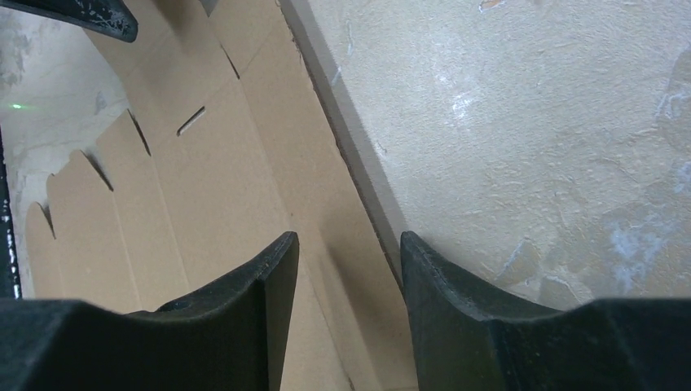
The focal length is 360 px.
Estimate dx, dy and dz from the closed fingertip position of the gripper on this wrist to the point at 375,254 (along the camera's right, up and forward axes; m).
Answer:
(0.012, -0.009, 0.012)

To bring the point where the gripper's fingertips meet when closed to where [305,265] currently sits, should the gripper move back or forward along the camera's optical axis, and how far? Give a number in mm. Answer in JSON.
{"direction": "forward", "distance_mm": 30}

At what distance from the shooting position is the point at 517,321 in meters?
0.044

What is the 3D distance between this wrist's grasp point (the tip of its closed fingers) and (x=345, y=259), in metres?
0.023

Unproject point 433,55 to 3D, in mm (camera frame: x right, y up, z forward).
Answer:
(34, 62, 150)

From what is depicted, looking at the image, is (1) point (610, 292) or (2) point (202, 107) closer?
(1) point (610, 292)

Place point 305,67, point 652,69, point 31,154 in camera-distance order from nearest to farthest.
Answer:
point 652,69
point 305,67
point 31,154

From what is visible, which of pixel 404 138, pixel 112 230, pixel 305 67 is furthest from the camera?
pixel 112 230

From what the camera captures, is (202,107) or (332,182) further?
(202,107)

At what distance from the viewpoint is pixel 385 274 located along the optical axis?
6.27 inches

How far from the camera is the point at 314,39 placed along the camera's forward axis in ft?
0.587

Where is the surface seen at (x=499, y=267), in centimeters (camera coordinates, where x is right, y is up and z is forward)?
(5.7, -2.6, 13.7)

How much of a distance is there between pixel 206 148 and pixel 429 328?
6.98 inches

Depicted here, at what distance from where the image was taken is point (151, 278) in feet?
0.788

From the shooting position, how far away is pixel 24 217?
0.335 meters

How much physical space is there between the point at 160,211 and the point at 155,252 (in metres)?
0.028

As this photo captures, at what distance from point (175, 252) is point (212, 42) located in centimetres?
13.4

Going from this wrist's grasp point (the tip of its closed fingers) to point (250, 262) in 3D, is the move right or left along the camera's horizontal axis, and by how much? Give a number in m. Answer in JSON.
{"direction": "left", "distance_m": 0.029}

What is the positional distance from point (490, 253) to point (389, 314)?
0.052m

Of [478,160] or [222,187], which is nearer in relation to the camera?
[478,160]

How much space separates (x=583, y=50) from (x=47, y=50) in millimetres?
410

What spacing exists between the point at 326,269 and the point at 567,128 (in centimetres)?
11.8

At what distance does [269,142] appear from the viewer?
0.192 m

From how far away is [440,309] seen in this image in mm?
81

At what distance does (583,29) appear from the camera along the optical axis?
124 mm

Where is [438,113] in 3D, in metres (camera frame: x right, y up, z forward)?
(0.036, 0.037, 0.148)

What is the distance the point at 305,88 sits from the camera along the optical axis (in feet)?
0.593
